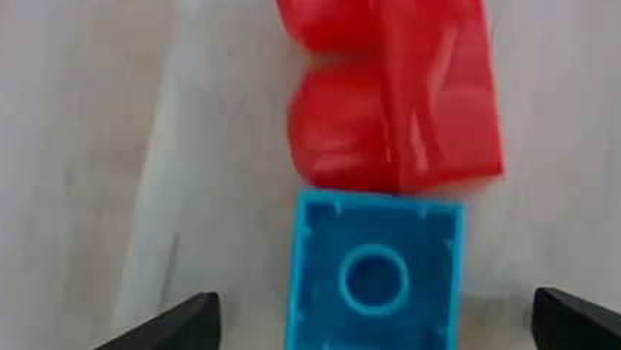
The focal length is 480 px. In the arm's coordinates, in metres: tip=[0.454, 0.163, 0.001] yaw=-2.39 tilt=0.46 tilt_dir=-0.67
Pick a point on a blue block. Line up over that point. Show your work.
Blue block: at (375, 280)
Spot straight below the gripper: (387, 318)
Gap right in the image ≈ -0.003 m
Gap up in the image ≈ 0.008 m
Image right, in the arm's axes = (cos(yaw), sin(yaw)) = (cos(-2.39), sin(-2.39)) = (-0.731, -0.683)
Image up, in the arm's axes = (-sin(yaw), cos(yaw)) = (0.683, -0.731)
Move = gap right · image right + gap up · image up = -0.003 · (-0.731, -0.683) + 0.008 · (0.683, -0.731) = (0.008, -0.004) m
New position = tip + move = (0.454, 0.163) + (0.008, -0.004) = (0.462, 0.159) m
Length of the move = √(0.008² + (-0.004)²) = 0.009 m
Lined up to begin with (within 0.02 m)? 0.009 < 0.02, so yes
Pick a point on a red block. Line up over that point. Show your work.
Red block: at (388, 75)
Spot straight below the gripper: (387, 318)
Gap right in the image ≈ 0.000 m
Gap up in the image ≈ 0.045 m
Image right, in the arm's axes = (cos(yaw), sin(yaw)) = (cos(-2.39), sin(-2.39)) = (-0.731, -0.683)
Image up, in the arm's axes = (-sin(yaw), cos(yaw)) = (0.683, -0.731)
Move = gap right · image right + gap up · image up = 0.000 · (-0.731, -0.683) + 0.045 · (0.683, -0.731) = (0.031, -0.033) m
New position = tip + move = (0.454, 0.163) + (0.031, -0.033) = (0.485, 0.130) m
Length of the move = √(0.031² + (-0.033)²) = 0.045 m
Lined up to begin with (within 0.02 m)? 0.045 ≥ 0.02, so no
